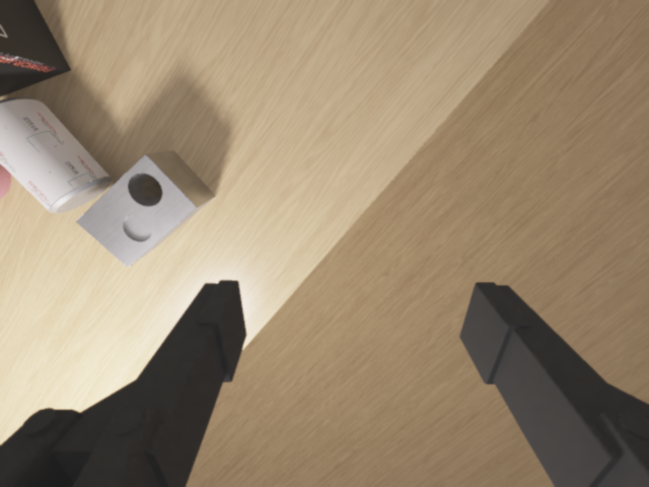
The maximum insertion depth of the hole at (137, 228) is 0.5 cm.
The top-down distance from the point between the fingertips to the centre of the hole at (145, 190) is 20.5 cm.
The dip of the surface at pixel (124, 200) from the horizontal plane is 0°.
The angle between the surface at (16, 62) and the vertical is 1°.
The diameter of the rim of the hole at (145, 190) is 3.8 cm.
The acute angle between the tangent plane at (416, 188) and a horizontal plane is 0°.
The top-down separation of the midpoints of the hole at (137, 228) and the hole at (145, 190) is 4.8 cm.
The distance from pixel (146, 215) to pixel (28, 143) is 13.2 cm.
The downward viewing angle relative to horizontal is 70°.
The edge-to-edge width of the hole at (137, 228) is 3.3 cm.
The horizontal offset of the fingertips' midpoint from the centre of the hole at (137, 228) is 22.9 cm.
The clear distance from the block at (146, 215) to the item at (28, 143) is 1.8 cm.
